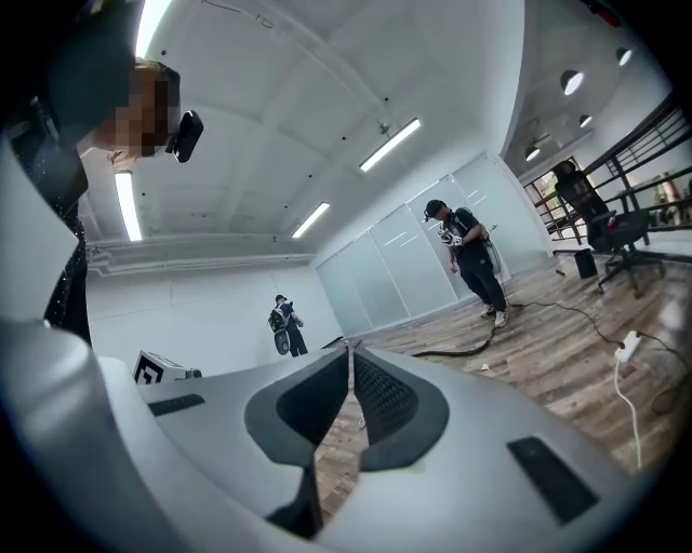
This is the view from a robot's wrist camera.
Q: Say whether the point at <354, 271> sits closer to the lens than the point at <257, 342> does. Return a boolean.
A: false
Q: Which is nearer to us in this shot, the point at <216, 235> or the point at <242, 257>?
A: the point at <216, 235>
Q: Which lies at the greater depth: the point at <417, 166> or the point at <325, 136>?
A: the point at <417, 166>
